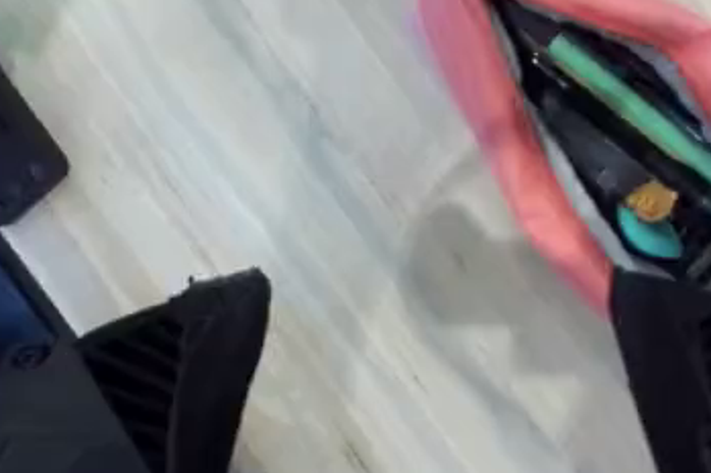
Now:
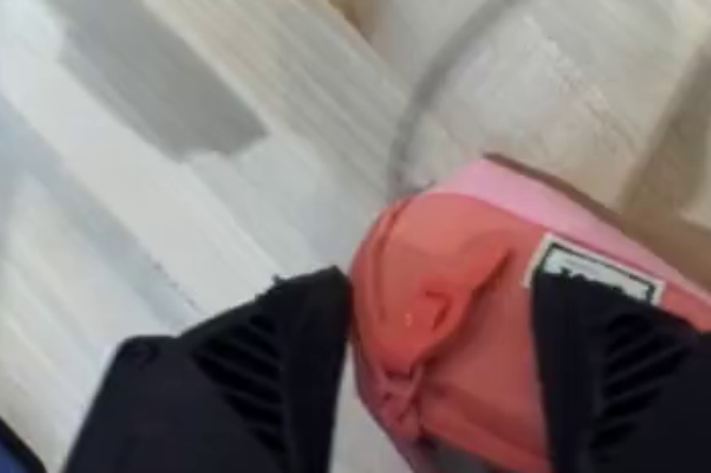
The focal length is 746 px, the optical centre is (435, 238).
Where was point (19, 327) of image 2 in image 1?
[81, 32]
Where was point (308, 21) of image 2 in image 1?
out of view
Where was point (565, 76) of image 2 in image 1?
out of view
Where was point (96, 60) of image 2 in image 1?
out of view
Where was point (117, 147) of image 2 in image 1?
out of view
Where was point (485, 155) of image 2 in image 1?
out of view
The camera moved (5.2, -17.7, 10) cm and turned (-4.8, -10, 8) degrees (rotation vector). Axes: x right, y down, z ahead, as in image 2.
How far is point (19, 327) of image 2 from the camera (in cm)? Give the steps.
Match in image 1: (81, 32)
Lens distortion: small
Without the rotation = (81, 32) rotated by (4.8, 10, -8) degrees = (196, 20)
Parallax in y = 20 - 327 = -307 px
Pixels from centre = 20 - 238 = -218 px
Depth = (focal length * move down - pixels from centre * move ahead) / parallax = (746 * (-17.7) - (-218) * 10) / (-307) = (-13204.2 - (-2180)) / (-307) = -11024.2 / (-307) = 35.9 cm
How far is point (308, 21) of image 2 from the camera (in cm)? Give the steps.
Match in image 1: out of view, so can't triangulate
Depth by eye: about 26.0 cm
